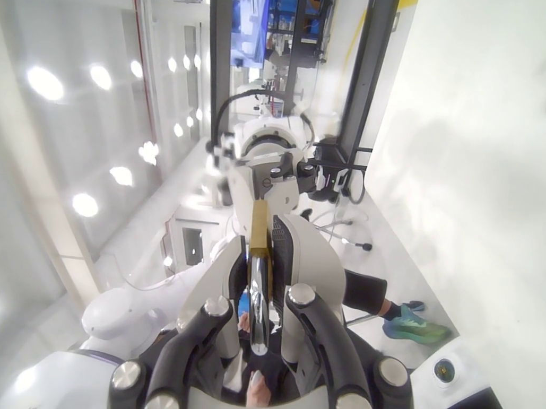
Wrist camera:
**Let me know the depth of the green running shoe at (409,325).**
1069 millimeters

